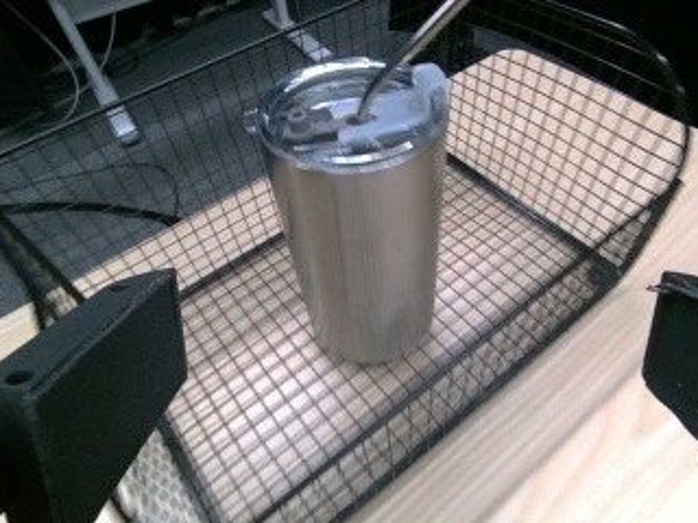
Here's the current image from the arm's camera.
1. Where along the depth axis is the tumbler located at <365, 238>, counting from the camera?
The estimated depth of the tumbler located at <365, 238> from the camera is 8.6in.
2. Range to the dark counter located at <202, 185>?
I can't answer that: there isn't a dark counter in the photo.
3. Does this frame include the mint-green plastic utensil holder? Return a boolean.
false
